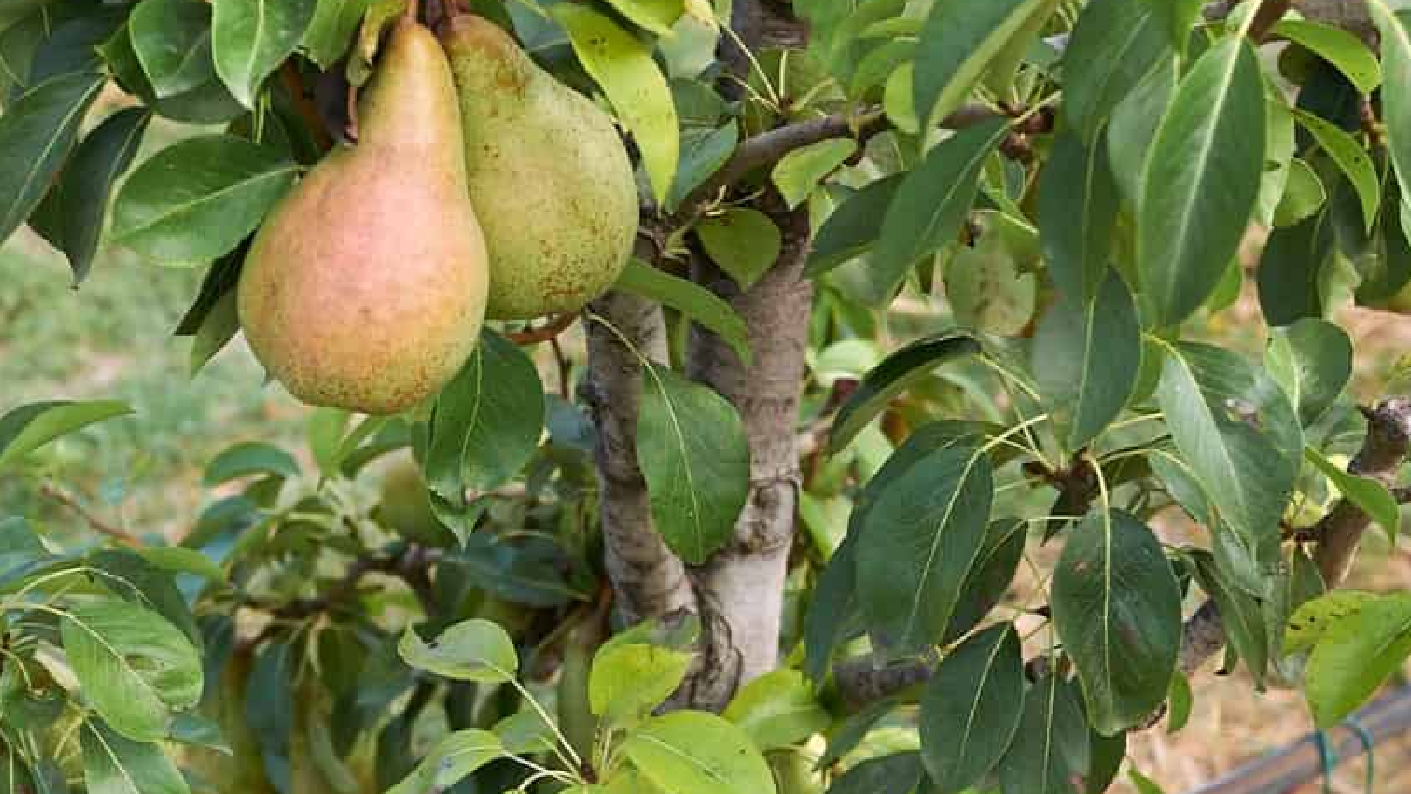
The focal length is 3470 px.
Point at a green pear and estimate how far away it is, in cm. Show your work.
Pixel: (376, 249)
Opposite edges: (334, 404), (430, 32)
Apparent size = sqrt((430 - 334)^2 + (404 - 32)^2) = 384 px
Physical size: about 10.9 cm
Distance from the camera = focal length * physical size / apparent size = 3470 * 10.9 / 384 = 98.5 cm
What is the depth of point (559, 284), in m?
1.029
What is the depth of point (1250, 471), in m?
1.027
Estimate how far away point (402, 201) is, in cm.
98.0
